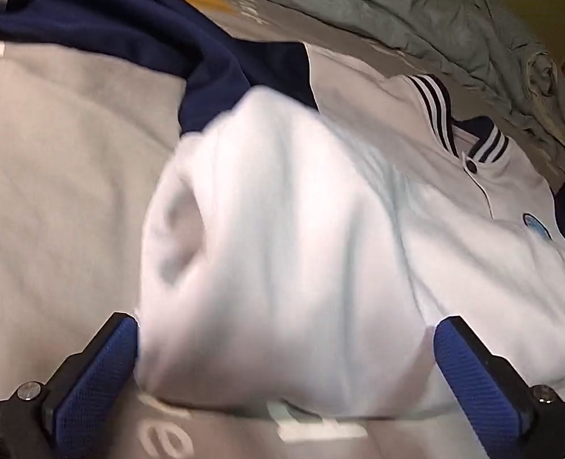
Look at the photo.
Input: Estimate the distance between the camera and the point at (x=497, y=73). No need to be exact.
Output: around 0.75 meters
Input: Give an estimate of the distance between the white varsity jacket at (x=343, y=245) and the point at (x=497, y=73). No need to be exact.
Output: around 0.96 meters
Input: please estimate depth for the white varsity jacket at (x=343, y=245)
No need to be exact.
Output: around 0.11 meters
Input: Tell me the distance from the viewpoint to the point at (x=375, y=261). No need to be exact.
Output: around 0.11 meters
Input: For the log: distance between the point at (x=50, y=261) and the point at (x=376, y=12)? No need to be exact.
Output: around 0.67 meters
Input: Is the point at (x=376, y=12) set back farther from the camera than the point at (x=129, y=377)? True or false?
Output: true
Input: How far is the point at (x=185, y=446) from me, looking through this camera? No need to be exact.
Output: around 0.09 meters
